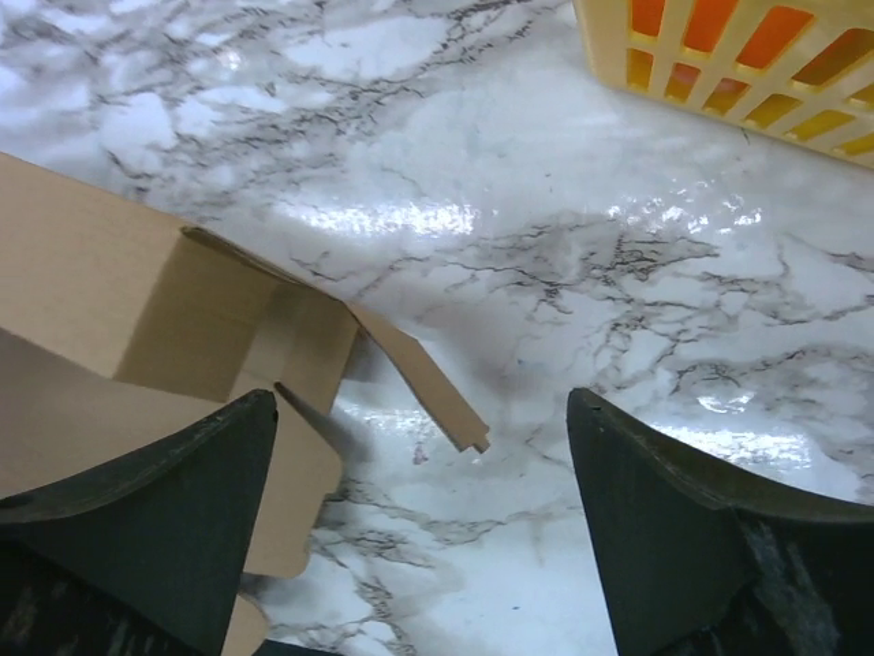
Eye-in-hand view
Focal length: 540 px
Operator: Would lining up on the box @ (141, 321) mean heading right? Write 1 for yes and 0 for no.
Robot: 0
